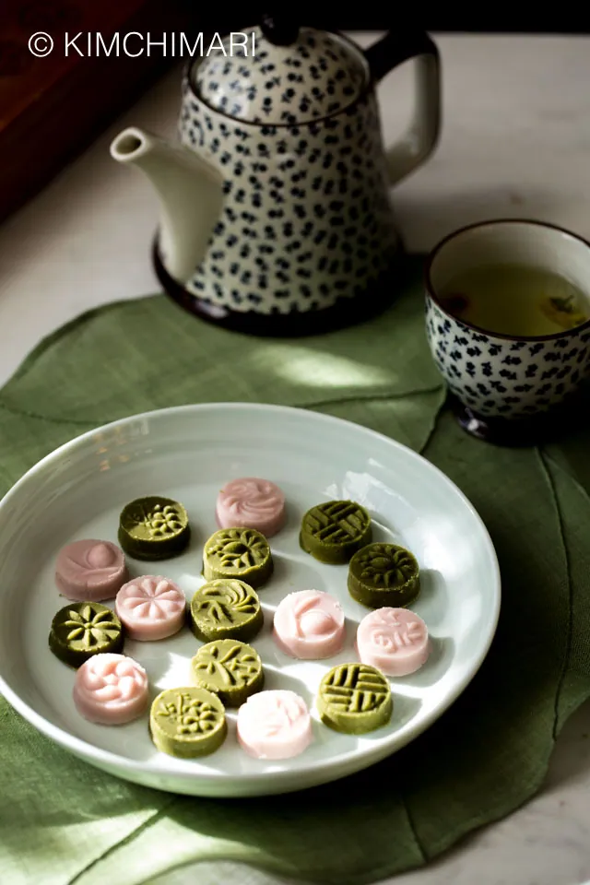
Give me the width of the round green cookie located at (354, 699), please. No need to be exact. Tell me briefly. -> Close to 0.03 meters.
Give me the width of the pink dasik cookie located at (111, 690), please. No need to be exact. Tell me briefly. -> Close to 0.03 meters.
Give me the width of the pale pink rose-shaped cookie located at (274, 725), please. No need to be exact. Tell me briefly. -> Close to 0.03 meters.
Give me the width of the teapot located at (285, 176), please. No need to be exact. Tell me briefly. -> Close to 0.15 meters.
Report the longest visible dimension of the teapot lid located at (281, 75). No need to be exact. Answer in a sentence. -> I'd put the teapot lid located at (281, 75) at 0.09 meters.
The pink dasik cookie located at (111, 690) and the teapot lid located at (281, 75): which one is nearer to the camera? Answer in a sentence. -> The pink dasik cookie is nearer the lens.
